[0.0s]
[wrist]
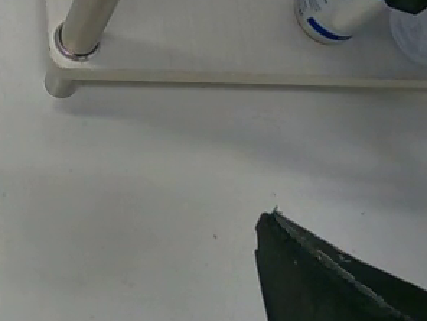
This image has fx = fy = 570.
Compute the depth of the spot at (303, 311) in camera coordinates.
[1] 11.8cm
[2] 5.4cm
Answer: 1
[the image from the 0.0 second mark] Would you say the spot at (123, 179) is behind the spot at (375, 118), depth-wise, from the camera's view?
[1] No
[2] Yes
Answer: 1
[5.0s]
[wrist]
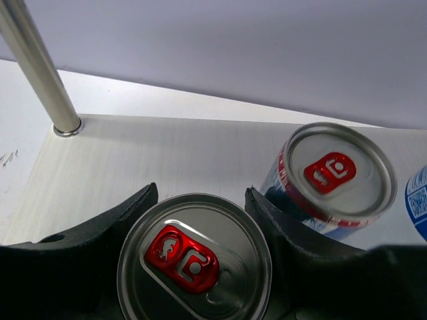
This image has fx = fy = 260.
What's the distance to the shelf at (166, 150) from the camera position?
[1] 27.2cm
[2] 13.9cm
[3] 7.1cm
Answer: 1
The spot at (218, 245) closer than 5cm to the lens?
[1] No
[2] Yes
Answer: 1
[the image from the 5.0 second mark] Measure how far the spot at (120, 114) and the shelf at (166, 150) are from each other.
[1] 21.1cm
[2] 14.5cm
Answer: 2
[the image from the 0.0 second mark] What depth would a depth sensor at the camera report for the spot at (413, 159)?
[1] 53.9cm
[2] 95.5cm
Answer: 1
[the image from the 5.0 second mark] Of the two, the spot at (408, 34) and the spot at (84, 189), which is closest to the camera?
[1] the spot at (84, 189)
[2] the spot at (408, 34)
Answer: 1
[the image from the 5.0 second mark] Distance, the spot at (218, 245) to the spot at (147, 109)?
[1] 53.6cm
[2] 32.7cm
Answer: 2
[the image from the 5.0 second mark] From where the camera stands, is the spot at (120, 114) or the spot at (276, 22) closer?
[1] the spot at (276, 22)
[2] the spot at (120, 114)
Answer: 1
